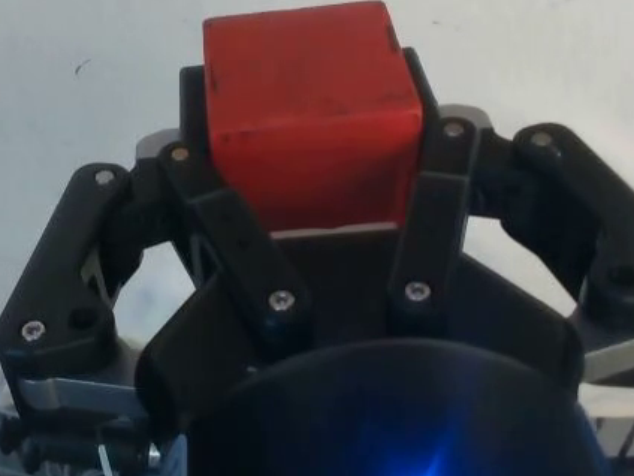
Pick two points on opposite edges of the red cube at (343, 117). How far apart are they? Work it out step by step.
Physical span ≈ 4.1 cm
Opposite edges: (209, 128), (422, 111)
Apparent span = sqrt((422 - 209)^2 + (128 - 111)^2) = 214 px
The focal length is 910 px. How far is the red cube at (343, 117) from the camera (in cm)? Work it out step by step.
Depth = focal length * physical span / apparent span = 910 * 4.1 / 214 = 17.4 cm
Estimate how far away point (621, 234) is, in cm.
15.6
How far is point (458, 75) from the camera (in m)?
0.599
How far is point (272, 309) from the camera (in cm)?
13.5
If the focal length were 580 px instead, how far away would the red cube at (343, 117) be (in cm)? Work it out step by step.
Depth = focal length * physical span / apparent span = 580 * 4.1 / 214 = 11.1 cm
